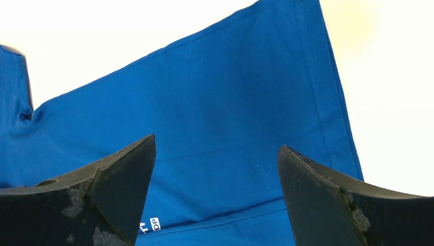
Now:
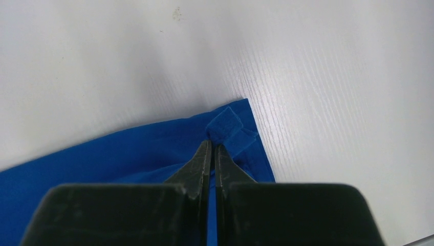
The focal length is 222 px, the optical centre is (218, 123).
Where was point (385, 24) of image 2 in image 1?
out of view
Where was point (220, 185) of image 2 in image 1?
on the gripper
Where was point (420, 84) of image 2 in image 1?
out of view
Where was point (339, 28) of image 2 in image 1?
out of view
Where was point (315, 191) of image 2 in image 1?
on the gripper
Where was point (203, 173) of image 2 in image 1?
on the gripper
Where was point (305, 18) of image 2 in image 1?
out of view
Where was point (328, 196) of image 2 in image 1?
on the gripper
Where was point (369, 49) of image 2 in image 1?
out of view
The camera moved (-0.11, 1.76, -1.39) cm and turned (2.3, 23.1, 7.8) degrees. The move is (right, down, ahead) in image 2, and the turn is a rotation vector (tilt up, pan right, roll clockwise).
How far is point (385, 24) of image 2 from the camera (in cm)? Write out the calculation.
Match in image 1: out of view, so can't triangulate
Depth ≈ 22.5 cm
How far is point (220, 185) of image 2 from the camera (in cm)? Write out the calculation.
Match in image 1: it moves with the camera, so can't triangulate
Depth ≈ 7.8 cm
